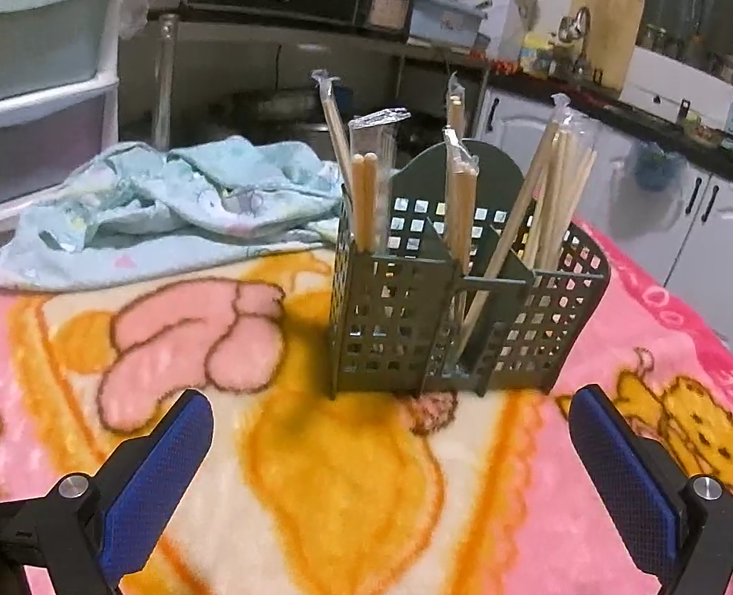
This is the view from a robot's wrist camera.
### Tell me the distance from the viewpoint to the surface at (294, 588). In millimetres, please.
Estimated at 175mm.

### Tell me the distance from the viewpoint to the surface at (260, 167). In millimetres, please.
Estimated at 503mm.

### Tell me the distance from the viewpoint to the green holder @ (421, 315). In millimetres, please.
Estimated at 261mm.

### Tell me the distance from the viewpoint to the pink blanket @ (313, 500). In millimetres, please.
Estimated at 220mm.

### Tell me the distance from the viewpoint to the surface at (686, 340). In millimetres, please.
Estimated at 387mm.

### Tell me the distance from the viewpoint to the surface at (187, 417). In millimetres, please.
Estimated at 97mm.

### How far from the camera would you say the surface at (532, 86) is (millimetres)?
About 1290mm.

